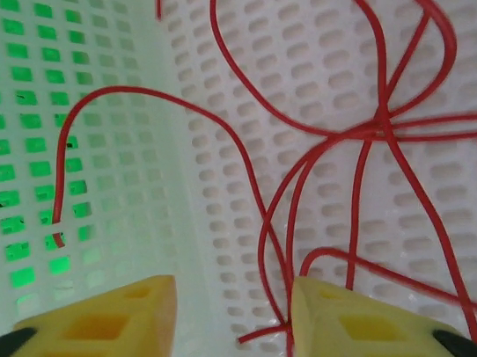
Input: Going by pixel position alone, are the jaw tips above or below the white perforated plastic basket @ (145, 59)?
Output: Below.
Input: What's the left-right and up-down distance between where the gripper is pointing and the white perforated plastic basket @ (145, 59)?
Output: Left 49 mm, then up 41 mm.
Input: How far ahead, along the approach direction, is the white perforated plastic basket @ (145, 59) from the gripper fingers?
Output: 126 mm.
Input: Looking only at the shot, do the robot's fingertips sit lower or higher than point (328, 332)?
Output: Higher.
